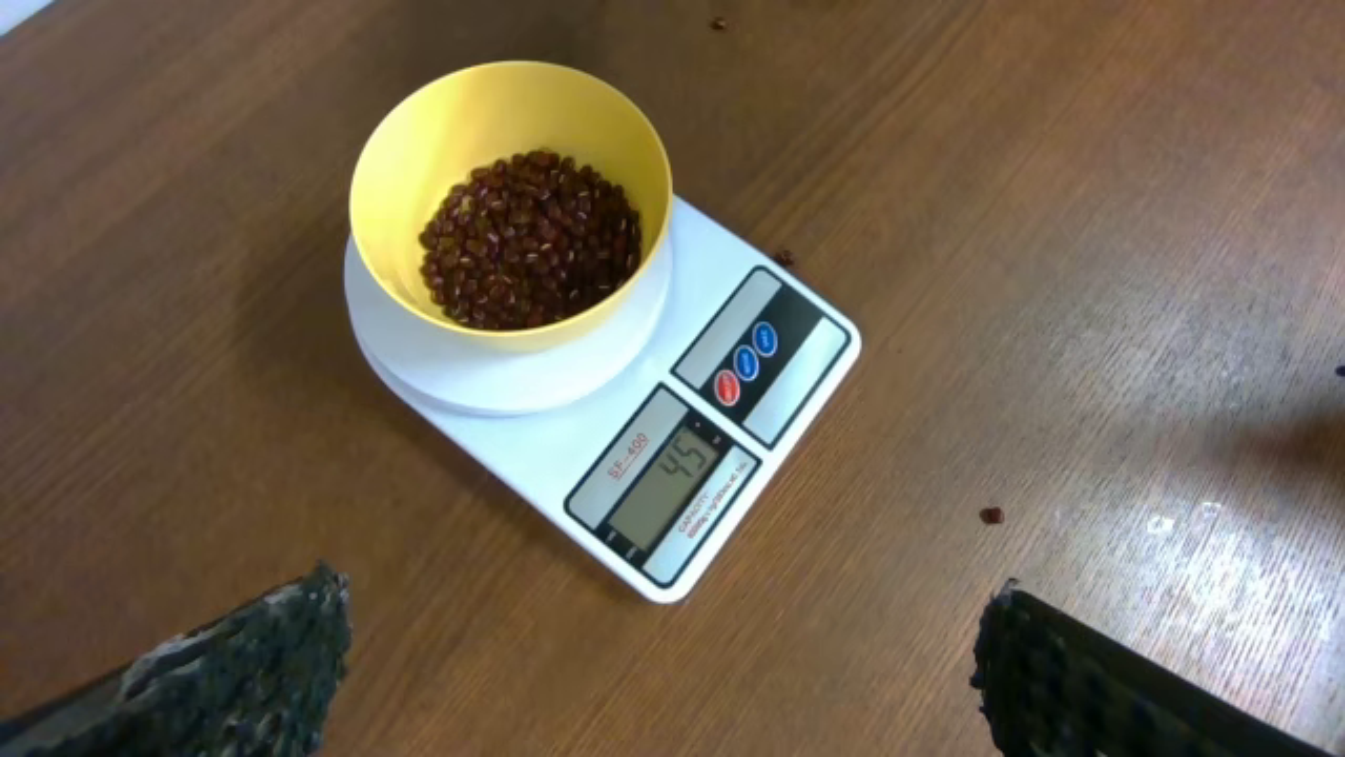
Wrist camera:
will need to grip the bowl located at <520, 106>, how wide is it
11.5 cm
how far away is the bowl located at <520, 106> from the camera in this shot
28.7 cm
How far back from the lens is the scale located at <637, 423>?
29.1 cm
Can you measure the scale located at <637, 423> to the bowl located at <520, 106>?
14.3 cm
